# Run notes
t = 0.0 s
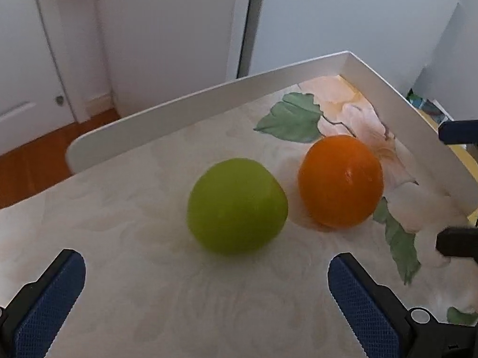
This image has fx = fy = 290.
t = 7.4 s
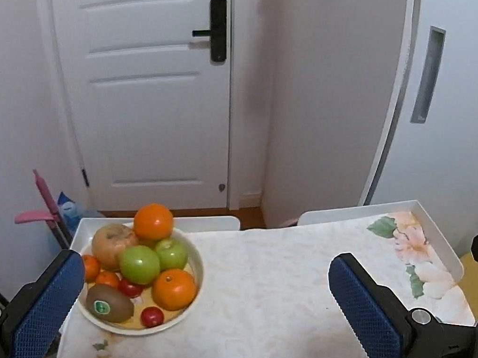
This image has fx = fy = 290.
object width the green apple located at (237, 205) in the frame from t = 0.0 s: 53mm
